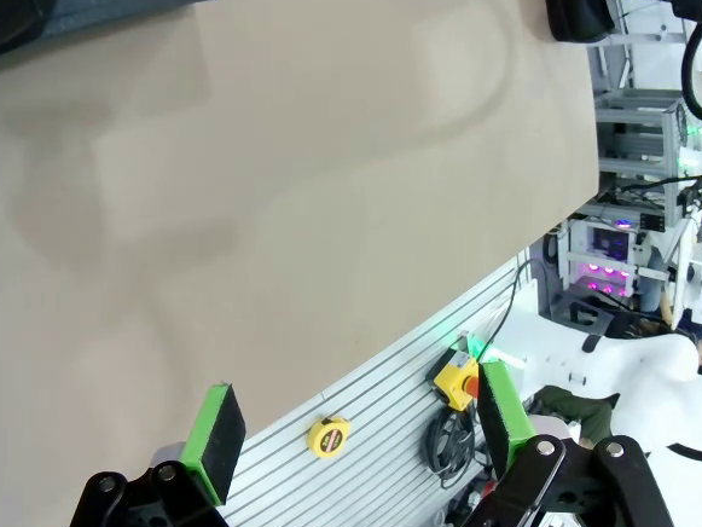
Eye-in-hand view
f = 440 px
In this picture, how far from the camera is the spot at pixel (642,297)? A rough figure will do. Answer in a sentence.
It's roughly 235 centimetres from the lens.
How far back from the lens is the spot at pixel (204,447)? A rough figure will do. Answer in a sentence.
I'd say 10 centimetres.
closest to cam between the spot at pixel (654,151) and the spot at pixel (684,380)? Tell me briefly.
Should be the spot at pixel (684,380).
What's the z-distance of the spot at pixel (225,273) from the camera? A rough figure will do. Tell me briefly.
Around 34 centimetres.
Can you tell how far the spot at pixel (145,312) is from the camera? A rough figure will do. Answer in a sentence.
Its depth is about 31 centimetres.
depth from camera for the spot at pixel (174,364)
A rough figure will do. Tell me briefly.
Estimated at 33 centimetres.
